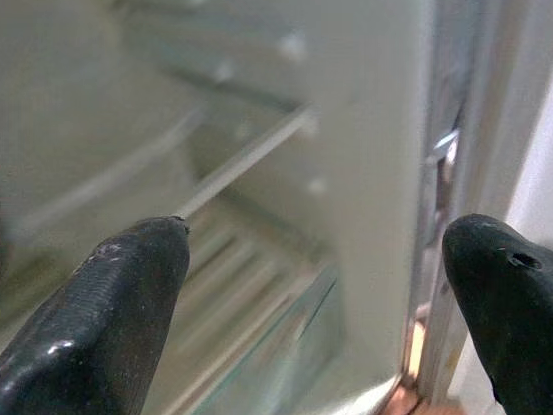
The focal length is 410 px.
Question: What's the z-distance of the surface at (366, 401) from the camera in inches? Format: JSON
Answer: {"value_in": 22.0}

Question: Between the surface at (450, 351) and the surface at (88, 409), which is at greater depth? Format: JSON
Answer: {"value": "surface at (450, 351)"}

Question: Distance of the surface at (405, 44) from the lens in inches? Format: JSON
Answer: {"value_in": 9.0}

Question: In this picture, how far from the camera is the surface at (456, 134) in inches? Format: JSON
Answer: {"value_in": 9.9}

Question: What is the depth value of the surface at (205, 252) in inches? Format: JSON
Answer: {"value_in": 17.6}

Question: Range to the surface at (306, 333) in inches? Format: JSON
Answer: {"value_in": 19.4}

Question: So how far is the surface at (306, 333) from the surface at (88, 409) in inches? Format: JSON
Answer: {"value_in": 17.9}

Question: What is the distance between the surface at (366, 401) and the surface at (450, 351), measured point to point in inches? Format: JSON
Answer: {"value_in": 7.1}

